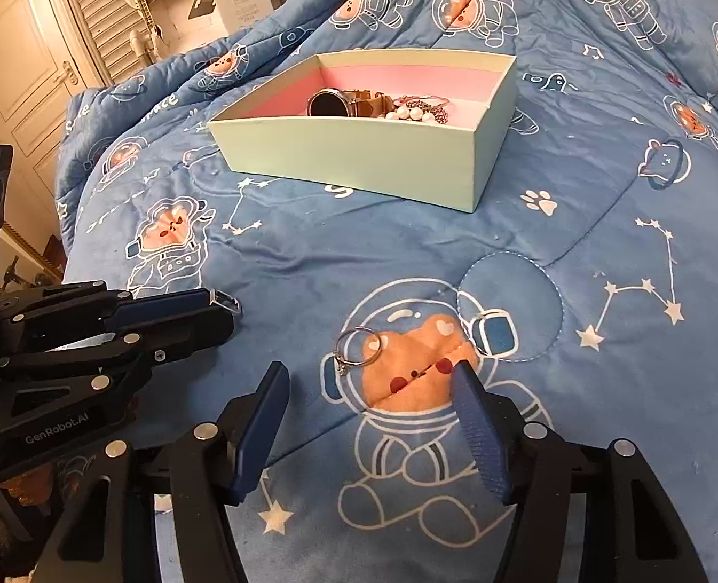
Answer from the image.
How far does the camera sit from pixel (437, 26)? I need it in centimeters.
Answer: 29.1 cm
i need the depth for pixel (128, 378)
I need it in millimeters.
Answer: 91 mm
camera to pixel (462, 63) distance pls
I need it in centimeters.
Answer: 21.4 cm
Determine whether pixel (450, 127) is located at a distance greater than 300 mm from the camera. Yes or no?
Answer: No
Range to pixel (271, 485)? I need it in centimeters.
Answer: 10.5 cm
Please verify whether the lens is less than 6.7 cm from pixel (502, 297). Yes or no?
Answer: No
